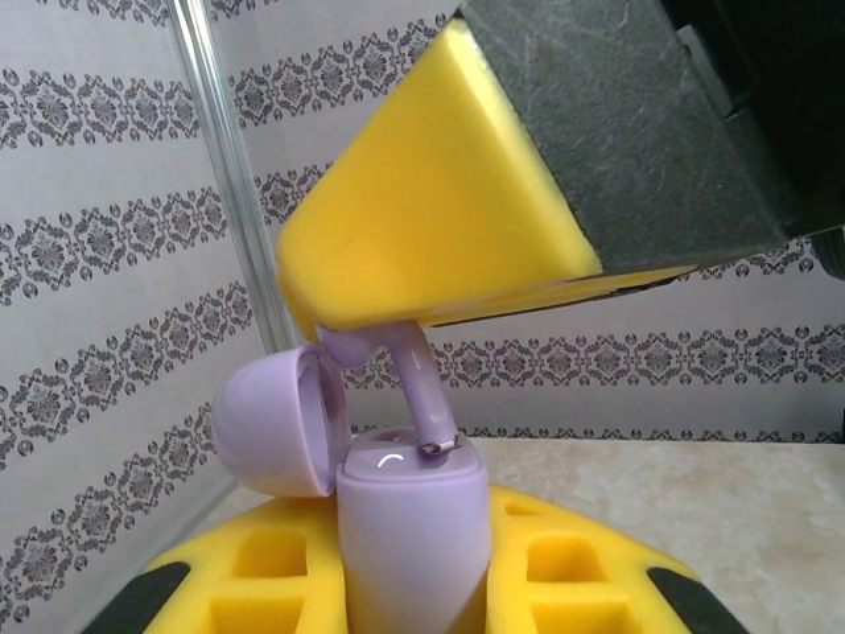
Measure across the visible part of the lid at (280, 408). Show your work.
Real size ≈ 1.9 cm
Opposite edges: (280, 353), (280, 495)
Size in pixels = 495 - 353 = 142 px
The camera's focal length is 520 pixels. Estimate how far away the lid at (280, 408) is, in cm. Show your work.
Distance from the camera = focal length × real size / size in pixels = 520 × 1.9 / 142 = 7.0 cm
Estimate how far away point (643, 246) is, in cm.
6.2
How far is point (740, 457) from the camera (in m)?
0.54
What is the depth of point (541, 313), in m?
0.67
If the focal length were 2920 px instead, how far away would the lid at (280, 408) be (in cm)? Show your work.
Distance from the camera = focal length × real size / size in pixels = 2920 × 1.9 / 142 = 39.1 cm
